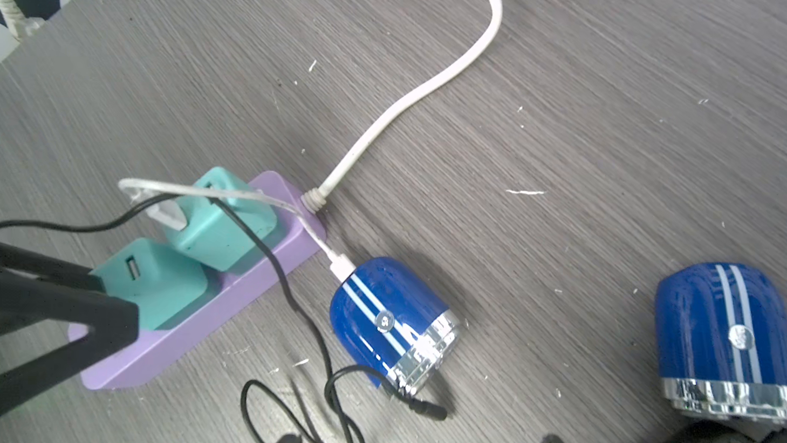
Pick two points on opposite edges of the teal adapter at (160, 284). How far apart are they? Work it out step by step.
Real span ≈ 4.8 cm
Edge pixels: (130, 243), (185, 317)
Apparent span = √((185 − 130)² + (317 − 243)²) = 92 px
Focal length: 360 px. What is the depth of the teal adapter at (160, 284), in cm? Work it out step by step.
Depth = focal length × real span ÷ apparent span = 360 × 4.8 ÷ 92 = 18.8 cm
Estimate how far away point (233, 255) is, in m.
0.20
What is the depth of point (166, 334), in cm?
21.0
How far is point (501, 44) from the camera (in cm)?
26.1
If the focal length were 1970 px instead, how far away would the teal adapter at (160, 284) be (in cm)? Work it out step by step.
Depth = focal length × real span ÷ apparent span = 1970 × 4.8 ÷ 92 = 102.8 cm
